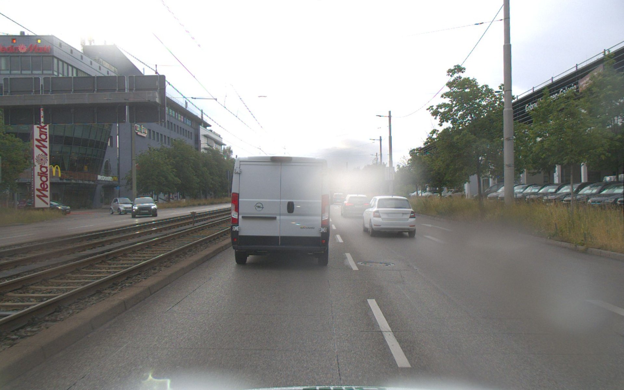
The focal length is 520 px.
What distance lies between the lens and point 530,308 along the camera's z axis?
7.36 m

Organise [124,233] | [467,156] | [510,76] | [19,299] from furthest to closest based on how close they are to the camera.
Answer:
[467,156] > [510,76] > [124,233] > [19,299]

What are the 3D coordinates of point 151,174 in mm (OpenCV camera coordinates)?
(-22485, -2273, 71446)

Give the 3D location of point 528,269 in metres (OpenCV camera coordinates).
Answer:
(4.47, 1.55, 11.07)

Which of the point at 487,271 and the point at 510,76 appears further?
the point at 510,76

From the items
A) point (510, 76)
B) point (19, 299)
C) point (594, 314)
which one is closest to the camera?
point (594, 314)

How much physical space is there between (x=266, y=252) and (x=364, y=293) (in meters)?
2.34

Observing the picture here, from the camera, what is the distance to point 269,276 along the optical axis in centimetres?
974

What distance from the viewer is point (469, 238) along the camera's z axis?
18535 millimetres

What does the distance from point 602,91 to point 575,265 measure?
25.4 metres

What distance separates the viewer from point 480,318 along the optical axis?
263 inches

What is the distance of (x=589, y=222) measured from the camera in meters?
17.0

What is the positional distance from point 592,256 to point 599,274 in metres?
3.33

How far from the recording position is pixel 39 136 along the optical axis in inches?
1754

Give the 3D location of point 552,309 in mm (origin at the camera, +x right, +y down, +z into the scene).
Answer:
(3259, 1554, 7266)

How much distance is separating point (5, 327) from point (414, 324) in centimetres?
464

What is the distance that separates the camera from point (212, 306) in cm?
712

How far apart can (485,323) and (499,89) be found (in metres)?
24.9

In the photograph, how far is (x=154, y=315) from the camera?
661 cm

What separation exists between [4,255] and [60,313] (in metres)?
8.01

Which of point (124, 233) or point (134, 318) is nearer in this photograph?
point (134, 318)

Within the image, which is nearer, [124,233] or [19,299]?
[19,299]

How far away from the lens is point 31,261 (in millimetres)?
11858
